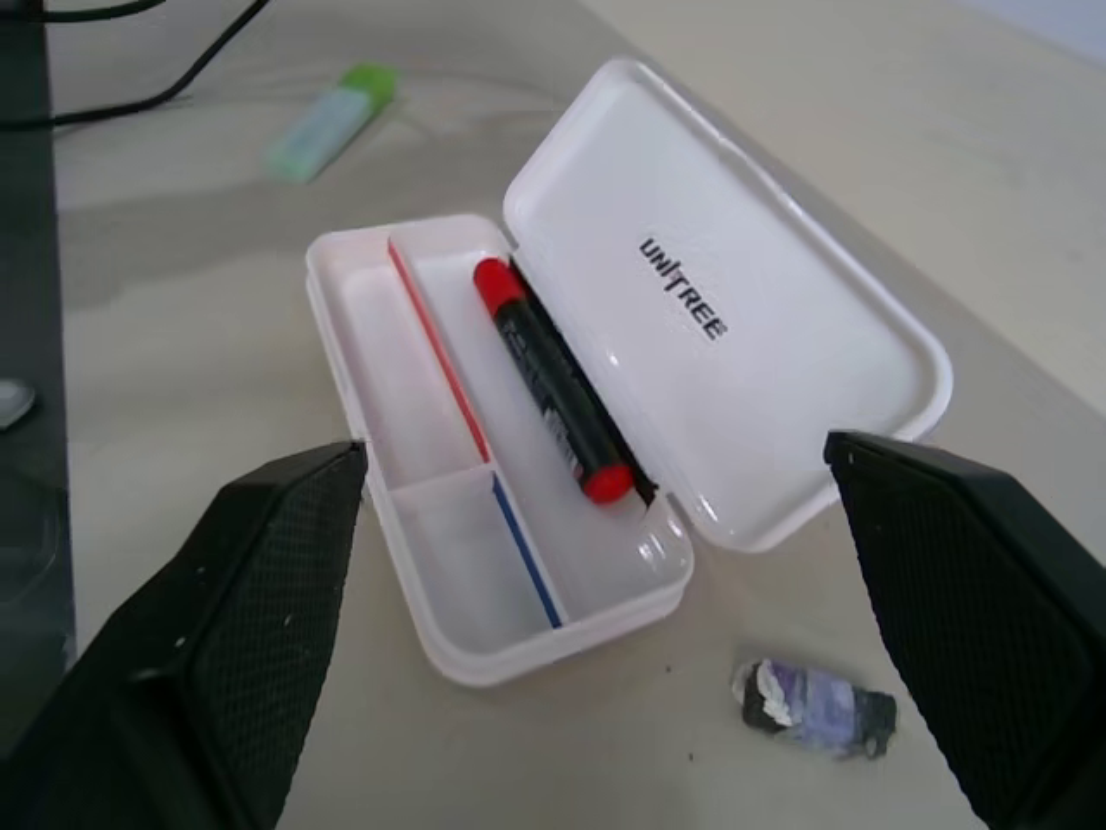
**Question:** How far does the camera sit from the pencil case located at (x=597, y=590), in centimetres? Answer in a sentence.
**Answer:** The pencil case located at (x=597, y=590) is at a depth of 20.9 cm.

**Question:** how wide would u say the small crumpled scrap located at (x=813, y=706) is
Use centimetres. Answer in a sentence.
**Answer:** To fit around the small crumpled scrap located at (x=813, y=706), the fingers should spread 2.1 cm.

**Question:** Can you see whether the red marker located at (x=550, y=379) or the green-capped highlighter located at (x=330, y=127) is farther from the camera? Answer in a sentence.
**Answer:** Comparing the green-capped highlighter located at (x=330, y=127) and the red marker located at (x=550, y=379), the more distant object is the green-capped highlighter.

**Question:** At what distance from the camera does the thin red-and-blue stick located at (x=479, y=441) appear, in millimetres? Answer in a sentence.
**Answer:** The thin red-and-blue stick located at (x=479, y=441) appears at a camera distance of 237 mm.

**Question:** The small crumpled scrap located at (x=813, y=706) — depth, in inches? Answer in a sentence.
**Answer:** The camera sees the small crumpled scrap located at (x=813, y=706) at a depth of 7.1 in.

